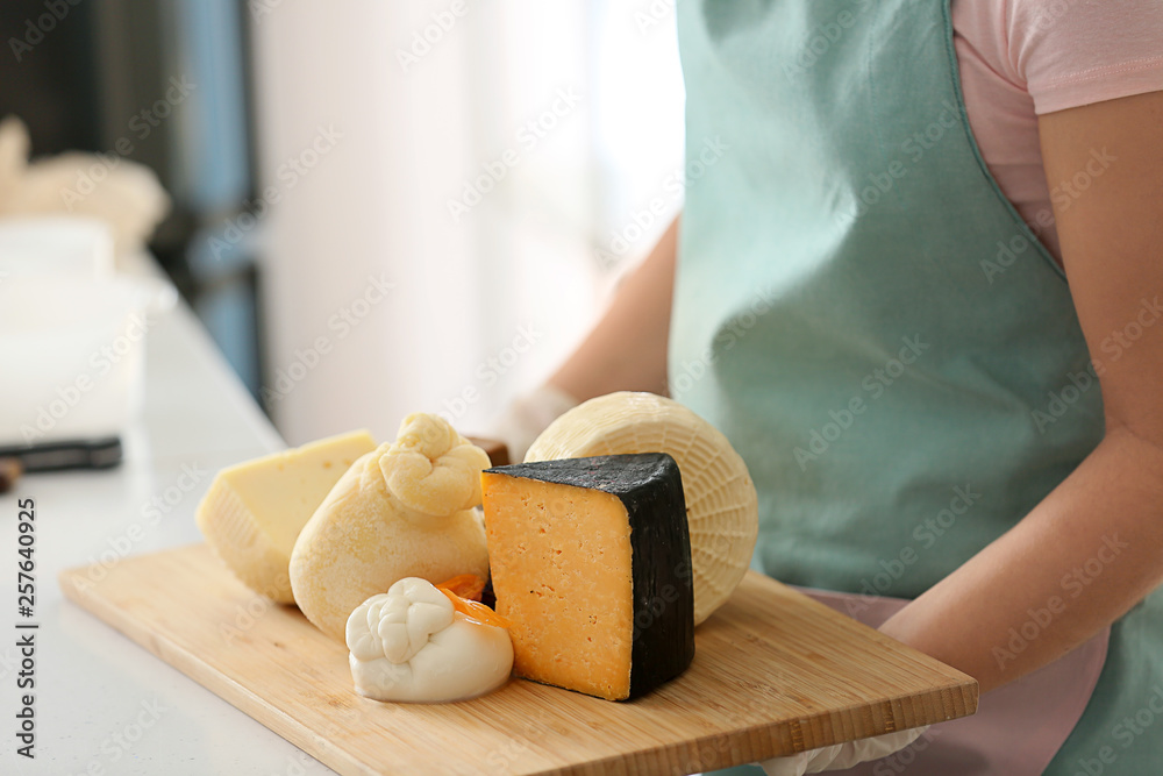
The knotted white cheese @ (423, 647) sits 0.855m from the camera.
A gripper closing on the cheese @ (593, 570) needs an opening of about 0.102m.
The estimated length of the knotted white cheese @ (423, 647) is 0.085m.
Straight-line distance, the pale yellow cheese wheel @ (697, 468) to the cheese @ (593, 570): 0.108m.
